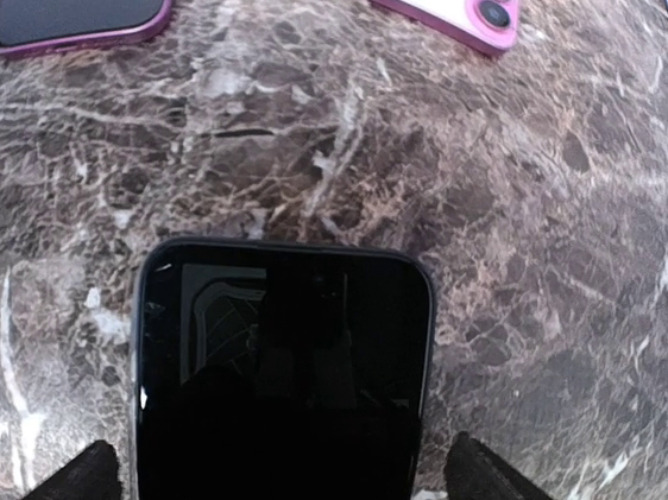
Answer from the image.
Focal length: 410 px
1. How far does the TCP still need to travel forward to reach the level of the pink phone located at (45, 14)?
roughly 0.071 m
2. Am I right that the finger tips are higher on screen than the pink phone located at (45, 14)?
no
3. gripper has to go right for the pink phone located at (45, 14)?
no
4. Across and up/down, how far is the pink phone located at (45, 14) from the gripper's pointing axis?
0.083 m left; 0.119 m up
